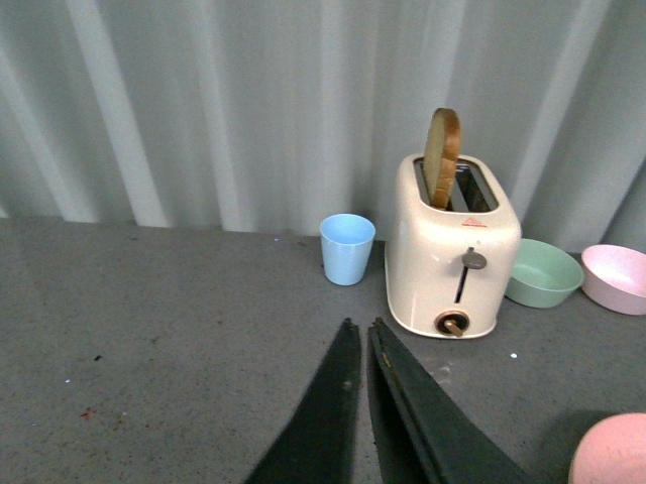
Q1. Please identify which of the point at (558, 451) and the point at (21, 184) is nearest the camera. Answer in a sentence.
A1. The nearer to the camera, of the point at (558, 451) and the point at (21, 184), is the point at (558, 451).

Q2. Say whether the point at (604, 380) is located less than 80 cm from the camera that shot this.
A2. yep

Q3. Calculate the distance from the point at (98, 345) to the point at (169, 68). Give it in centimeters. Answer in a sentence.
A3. The vector from the point at (98, 345) to the point at (169, 68) has a length of 39.2 cm.

